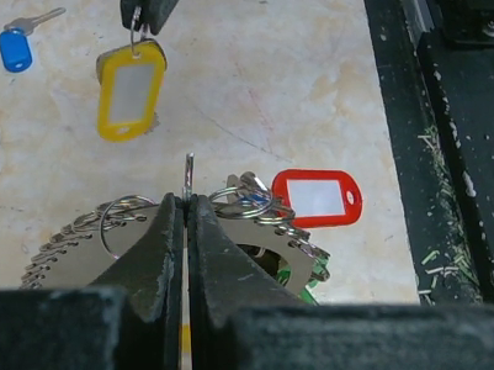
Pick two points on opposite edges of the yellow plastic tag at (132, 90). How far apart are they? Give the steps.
True span ≈ 2.0 cm
Opposite edges: (101, 90), (159, 90)
Span in the image = 159 - 101 = 58 px
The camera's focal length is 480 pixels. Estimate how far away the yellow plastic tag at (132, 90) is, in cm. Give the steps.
Depth = focal length × true span / span in the image = 480 × 2.0 / 58 = 16.6 cm
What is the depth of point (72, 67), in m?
0.368
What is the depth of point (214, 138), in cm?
32.3
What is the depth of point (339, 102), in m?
0.339
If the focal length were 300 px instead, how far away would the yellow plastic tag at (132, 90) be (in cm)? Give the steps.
Depth = focal length × true span / span in the image = 300 × 2.0 / 58 = 10.3 cm
